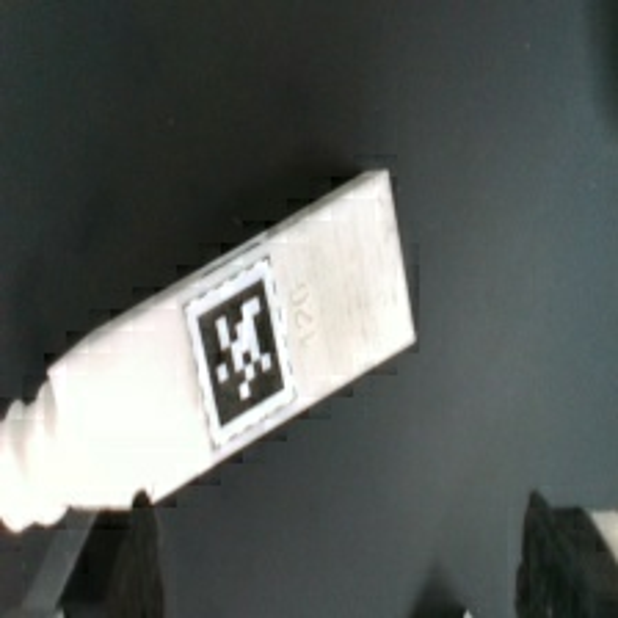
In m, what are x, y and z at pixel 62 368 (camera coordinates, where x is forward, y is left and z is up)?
(0.122, 0.070, -0.010)

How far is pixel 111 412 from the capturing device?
0.12 meters

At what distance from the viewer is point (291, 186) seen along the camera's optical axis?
152 mm

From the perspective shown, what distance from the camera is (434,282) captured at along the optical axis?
0.529 ft

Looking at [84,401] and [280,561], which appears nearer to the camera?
[84,401]

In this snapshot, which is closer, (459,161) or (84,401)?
(84,401)

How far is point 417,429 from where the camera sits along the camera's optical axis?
0.17 metres

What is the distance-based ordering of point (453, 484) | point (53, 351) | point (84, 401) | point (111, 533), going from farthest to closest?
1. point (453, 484)
2. point (53, 351)
3. point (84, 401)
4. point (111, 533)

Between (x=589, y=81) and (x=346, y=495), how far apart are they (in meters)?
0.12

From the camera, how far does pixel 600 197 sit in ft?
0.54

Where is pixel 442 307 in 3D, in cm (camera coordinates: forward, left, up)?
(16.2, -4.8, -0.1)

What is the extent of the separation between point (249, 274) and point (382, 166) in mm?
57

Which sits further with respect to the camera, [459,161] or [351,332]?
[459,161]

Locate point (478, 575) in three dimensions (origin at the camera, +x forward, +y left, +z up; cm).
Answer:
(17.3, -6.5, -6.0)

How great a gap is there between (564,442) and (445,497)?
0.05m

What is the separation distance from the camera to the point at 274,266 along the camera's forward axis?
0.12m

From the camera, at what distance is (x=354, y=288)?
5.02 inches

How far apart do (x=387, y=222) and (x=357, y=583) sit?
0.09 m

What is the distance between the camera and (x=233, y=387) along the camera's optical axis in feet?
0.42

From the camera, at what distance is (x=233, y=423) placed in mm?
127

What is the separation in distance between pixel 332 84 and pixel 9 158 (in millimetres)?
107

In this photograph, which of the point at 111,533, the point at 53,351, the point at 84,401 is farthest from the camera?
the point at 53,351

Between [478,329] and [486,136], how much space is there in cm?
4.0
